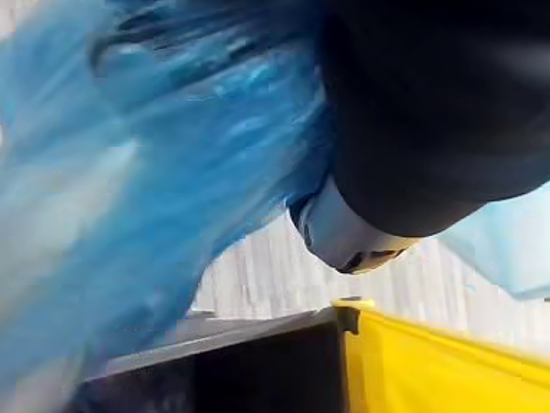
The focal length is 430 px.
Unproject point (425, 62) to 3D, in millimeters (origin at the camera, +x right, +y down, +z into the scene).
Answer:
(21, -20, 58)

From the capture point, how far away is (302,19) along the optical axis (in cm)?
8.3

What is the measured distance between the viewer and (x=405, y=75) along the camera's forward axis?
62 mm

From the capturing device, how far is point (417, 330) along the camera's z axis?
330mm

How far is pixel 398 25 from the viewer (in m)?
0.058

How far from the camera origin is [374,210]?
0.092m

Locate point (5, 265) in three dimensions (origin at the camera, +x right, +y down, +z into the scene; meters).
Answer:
(-0.065, 0.014, 0.121)

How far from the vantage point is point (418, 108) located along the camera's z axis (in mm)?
65

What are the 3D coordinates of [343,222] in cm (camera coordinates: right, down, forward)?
(1.7, 0.4, 10.5)

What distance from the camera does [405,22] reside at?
57 mm

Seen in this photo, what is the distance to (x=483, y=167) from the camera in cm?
7.0

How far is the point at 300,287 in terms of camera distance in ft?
2.940

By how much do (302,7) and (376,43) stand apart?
2.7 cm

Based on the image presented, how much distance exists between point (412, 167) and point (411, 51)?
2.4 centimetres
